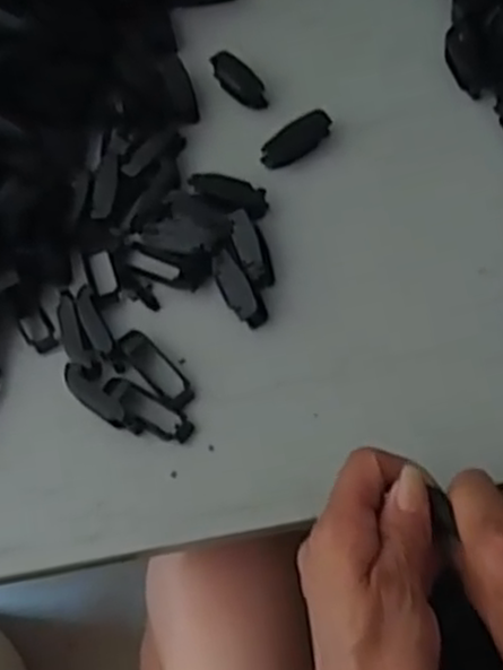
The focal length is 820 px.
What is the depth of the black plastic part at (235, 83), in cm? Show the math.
Opposite edges: (213, 55), (266, 108)
Actual size: about 4.9 cm
Size in pixels = sqrt((266 - 213)^2 + (108 - 55)^2) = 75 px
Depth = focal length * actual size / size in pixels = 820 * 4.9 / 75 = 53.6 cm
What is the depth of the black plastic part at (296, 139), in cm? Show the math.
Opposite edges: (262, 163), (330, 117)
Actual size: about 5.1 cm
Size in pixels = sqrt((330 - 262)^2 + (163 - 117)^2) = 82 px
Depth = focal length * actual size / size in pixels = 820 * 5.1 / 82 = 51.0 cm
